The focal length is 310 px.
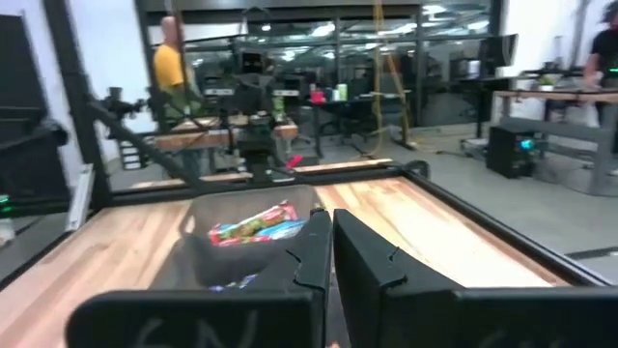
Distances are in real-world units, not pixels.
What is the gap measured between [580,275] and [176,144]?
5.563ft

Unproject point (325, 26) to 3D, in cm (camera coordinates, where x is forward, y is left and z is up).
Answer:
(446.9, -26.7, 206.7)

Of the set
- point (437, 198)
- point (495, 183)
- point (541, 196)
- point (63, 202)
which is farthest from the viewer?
point (495, 183)

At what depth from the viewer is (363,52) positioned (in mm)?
4603

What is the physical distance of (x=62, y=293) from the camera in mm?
415

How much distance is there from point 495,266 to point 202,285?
38.5 cm

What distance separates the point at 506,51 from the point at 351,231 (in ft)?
14.667

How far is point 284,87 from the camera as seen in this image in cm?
61.0

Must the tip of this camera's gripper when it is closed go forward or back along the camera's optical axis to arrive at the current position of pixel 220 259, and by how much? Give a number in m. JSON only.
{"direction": "forward", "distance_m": 0.285}

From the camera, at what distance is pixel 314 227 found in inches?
3.47

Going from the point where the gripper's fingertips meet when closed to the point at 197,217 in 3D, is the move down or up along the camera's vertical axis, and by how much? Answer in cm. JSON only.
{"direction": "down", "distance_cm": 5.4}

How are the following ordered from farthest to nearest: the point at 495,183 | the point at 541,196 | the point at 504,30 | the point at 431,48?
1. the point at 431,48
2. the point at 504,30
3. the point at 495,183
4. the point at 541,196

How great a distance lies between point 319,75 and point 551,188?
3138mm

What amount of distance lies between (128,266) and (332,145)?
4809 millimetres

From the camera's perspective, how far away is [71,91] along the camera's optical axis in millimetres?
639

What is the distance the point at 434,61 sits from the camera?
4.746 m

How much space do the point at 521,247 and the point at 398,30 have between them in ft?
15.743

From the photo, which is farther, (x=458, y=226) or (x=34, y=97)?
(x=34, y=97)

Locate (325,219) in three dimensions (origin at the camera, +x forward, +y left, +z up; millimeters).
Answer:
(95, -6, -14)

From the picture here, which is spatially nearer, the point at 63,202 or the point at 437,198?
the point at 437,198

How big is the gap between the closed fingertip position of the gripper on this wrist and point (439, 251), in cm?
40.6

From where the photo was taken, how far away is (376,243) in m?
0.078

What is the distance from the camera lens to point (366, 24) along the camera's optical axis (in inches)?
177.91

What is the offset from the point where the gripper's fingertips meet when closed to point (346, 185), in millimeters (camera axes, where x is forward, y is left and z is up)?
(666, -85, -13)

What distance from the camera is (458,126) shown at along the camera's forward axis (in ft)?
17.373

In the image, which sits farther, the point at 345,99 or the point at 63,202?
the point at 345,99

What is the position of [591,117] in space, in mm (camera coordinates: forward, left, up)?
(2857, -2604, 499)
